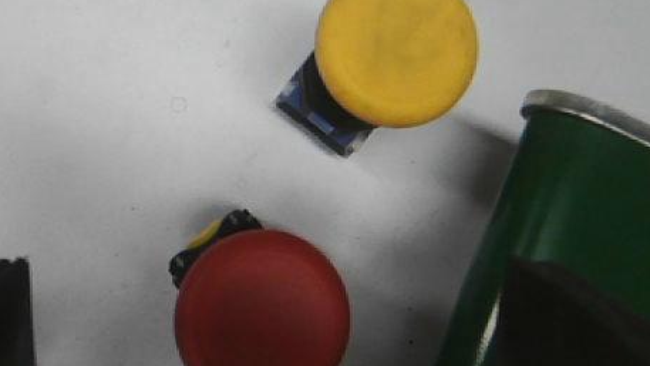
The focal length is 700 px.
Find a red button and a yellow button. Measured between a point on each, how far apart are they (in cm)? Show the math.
Red button: pixel (263, 315), depth: about 15.1 cm
Yellow button: pixel (397, 34), depth: about 16.2 cm
Difference in the image plane: about 7.0 cm
Depth difference = 16.2 - 15.1 = 1.1 cm
Total distance = sqrt(difference in the image plane^2 + depth difference^2) = sqrt(7.0^2 + 1.1^2) = 7.1 cm
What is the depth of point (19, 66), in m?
0.224
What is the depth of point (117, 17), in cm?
22.9
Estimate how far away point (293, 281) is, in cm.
15.3
